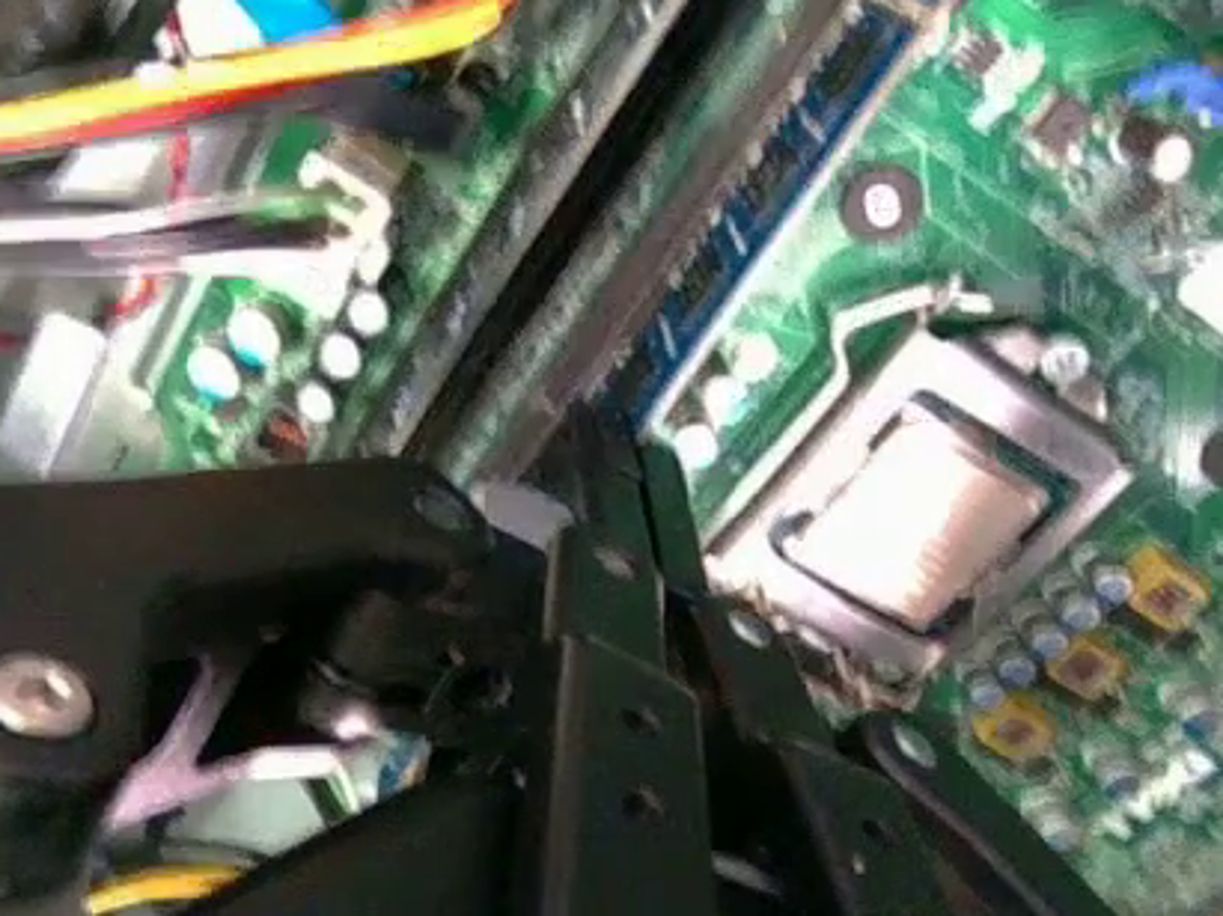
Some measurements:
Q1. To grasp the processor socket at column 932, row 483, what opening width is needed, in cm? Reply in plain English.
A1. Around 5.5 cm across.

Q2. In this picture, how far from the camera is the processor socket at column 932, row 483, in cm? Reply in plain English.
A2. The camera is 19.0 cm from the processor socket at column 932, row 483.

